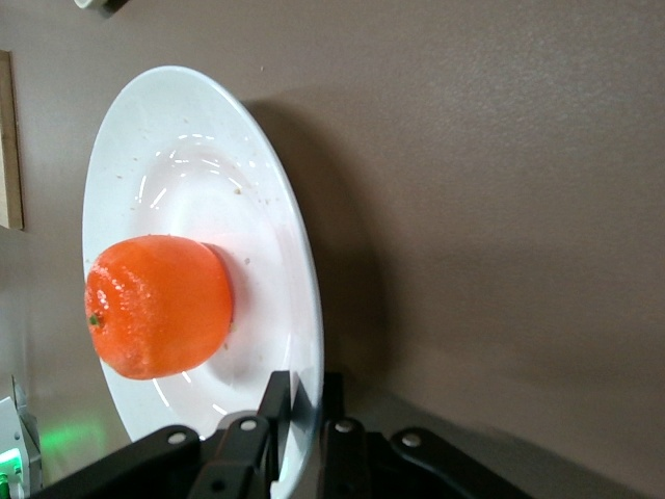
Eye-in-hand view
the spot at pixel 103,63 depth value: 0.32 metres
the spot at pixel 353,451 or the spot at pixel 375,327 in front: The spot at pixel 353,451
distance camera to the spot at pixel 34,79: 0.47 metres
